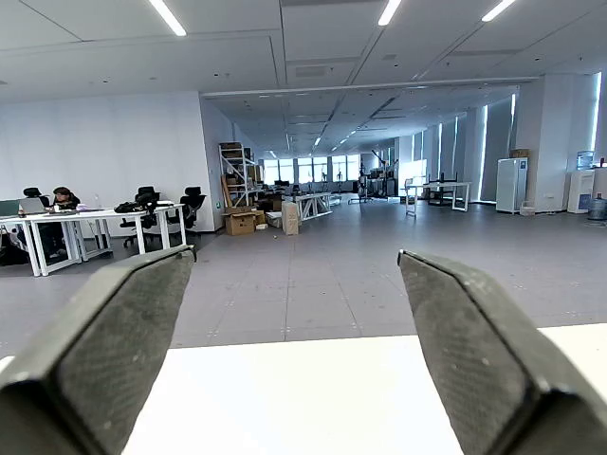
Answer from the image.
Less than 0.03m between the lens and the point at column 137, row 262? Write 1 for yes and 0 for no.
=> 0
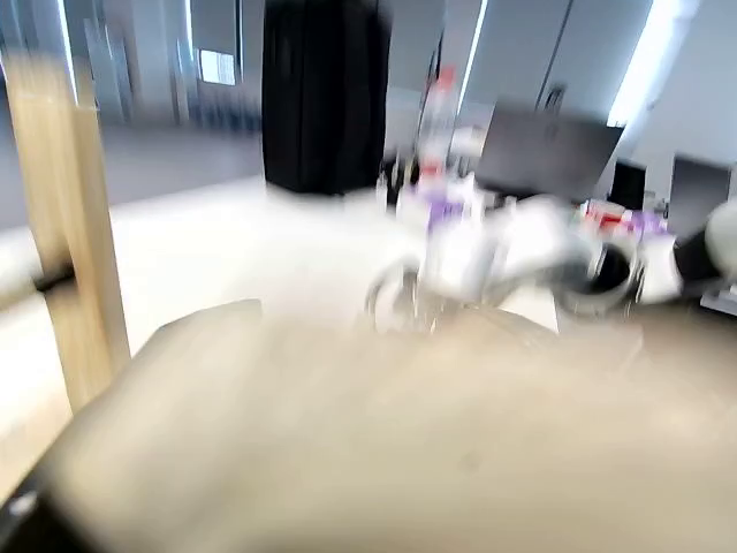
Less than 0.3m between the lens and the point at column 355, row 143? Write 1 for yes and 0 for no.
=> 0
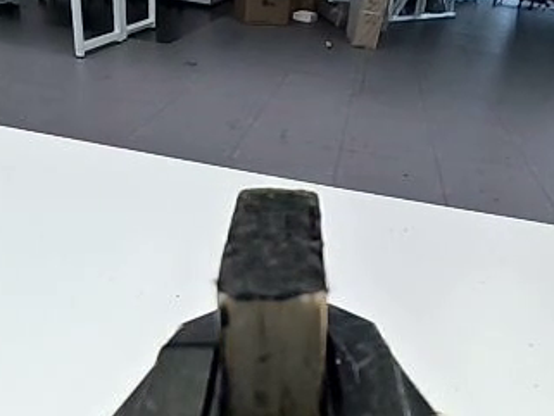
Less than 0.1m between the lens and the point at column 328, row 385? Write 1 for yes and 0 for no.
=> 1
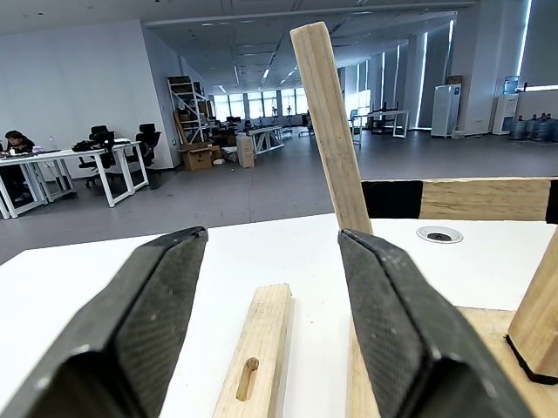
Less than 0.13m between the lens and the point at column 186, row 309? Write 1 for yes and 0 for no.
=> 1
